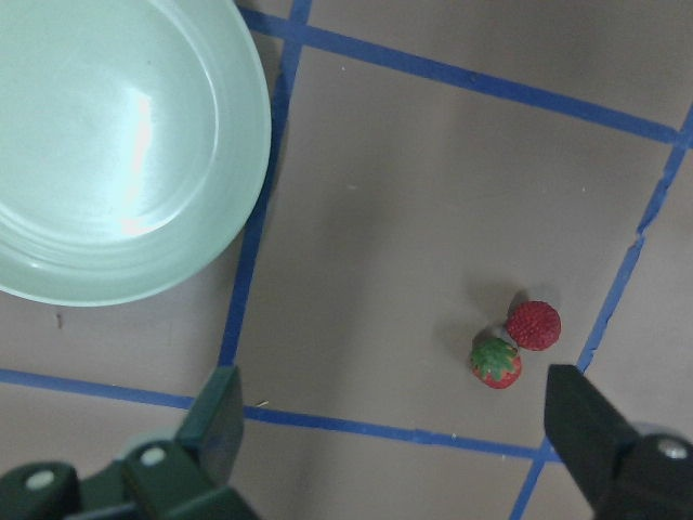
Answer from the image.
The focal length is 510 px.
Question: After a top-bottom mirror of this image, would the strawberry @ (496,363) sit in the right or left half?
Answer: right

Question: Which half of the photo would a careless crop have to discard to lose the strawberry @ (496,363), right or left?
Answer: right

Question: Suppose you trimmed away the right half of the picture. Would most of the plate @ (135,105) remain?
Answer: yes

